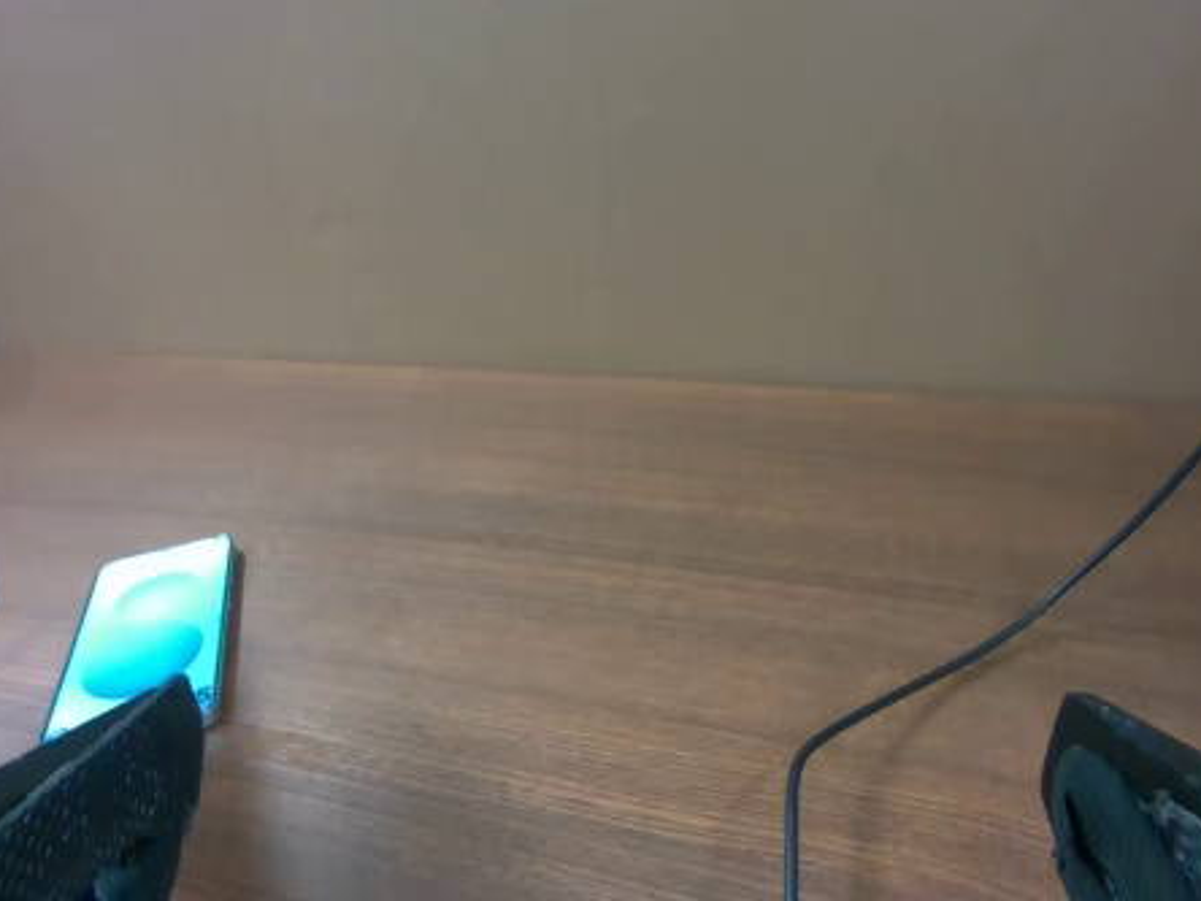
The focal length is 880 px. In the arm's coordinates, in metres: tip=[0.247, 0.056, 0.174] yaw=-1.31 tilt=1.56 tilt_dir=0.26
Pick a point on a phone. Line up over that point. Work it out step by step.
Phone: at (155, 620)
Spot straight below the gripper: below the picture
Error right in the picture ≈ -0.235 m
Error up in the picture ≈ 0.256 m
Picture right, in the arm's axes = (cos(yaw), sin(yaw)) = (cos(-1.31), sin(-1.31)) = (0.258, -0.966)
Picture up, in the arm's axes = (-sin(yaw), cos(yaw)) = (0.966, 0.258)
Move = error right × picture right + error up × picture up = -0.235 × (0.258, -0.966) + 0.256 × (0.966, 0.258) = (0.187, 0.293) m
Target = tip + move = (0.247, 0.056) + (0.187, 0.293) = (0.434, 0.349) m
Distance to move = √(0.187² + 0.293²) = 0.348 m
Already lined up (within 0.02 m)? 0.348 ≥ 0.02, so no
